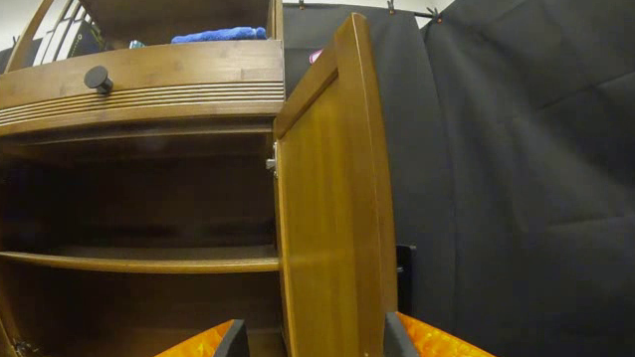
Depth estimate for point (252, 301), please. Approximately 0.795 metres.
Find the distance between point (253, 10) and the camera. Approximately 0.841 metres.
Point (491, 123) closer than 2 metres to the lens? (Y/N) Y
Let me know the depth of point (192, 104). It's 0.431 metres away.
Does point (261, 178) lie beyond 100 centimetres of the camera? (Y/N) N
